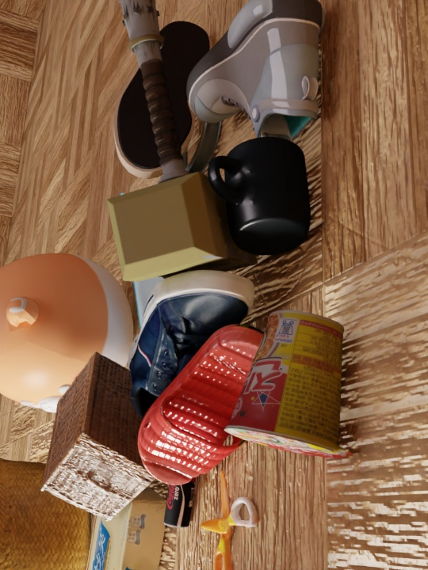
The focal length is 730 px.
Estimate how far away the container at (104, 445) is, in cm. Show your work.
Edge pixels: (97, 352), (98, 516)
Real size across the line of sight ~ 22.2 cm
Apparent size = sqrt((98 - 97)**2 + (516 - 352)**2) = 164 px
Distance from the camera = focal length * real size / apparent size = 730 * 22.2 / 164 = 98.8 cm
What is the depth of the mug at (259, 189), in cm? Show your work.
Edge pixels: (259, 137), (259, 255)
Real size across the line of sight ~ 11.9 cm
Apparent size = 255 - 137 = 118 px
Distance from the camera = focal length * real size / apparent size = 730 * 11.9 / 118 = 73.6 cm
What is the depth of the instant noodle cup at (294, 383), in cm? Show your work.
Edge pixels: (289, 310), (289, 451)
Real size across the line of sight ~ 12.4 cm
Apparent size = 451 - 310 = 141 px
Distance from the camera = focal length * real size / apparent size = 730 * 12.4 / 141 = 64.2 cm
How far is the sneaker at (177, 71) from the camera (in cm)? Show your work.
Edge pixels: (177, 21), (140, 177)
Real size across the line of sight ~ 23.8 cm
Apparent size = sqrt((177 - 140)**2 + (177 - 21)**2) = 160 px
Distance from the camera = focal length * real size / apparent size = 730 * 23.8 / 160 = 108.6 cm
